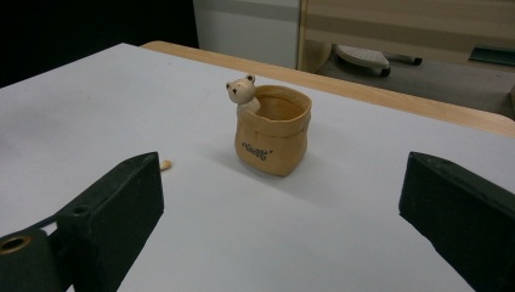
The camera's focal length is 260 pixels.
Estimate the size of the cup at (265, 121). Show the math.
True span ≈ 9.6 cm
Edges: (259, 170), (270, 85)
Span in pixels = √((270 - 259)² + (170 - 85)²) = 86 px
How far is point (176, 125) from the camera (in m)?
0.381
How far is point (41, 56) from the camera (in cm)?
107.4
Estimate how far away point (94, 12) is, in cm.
118.9
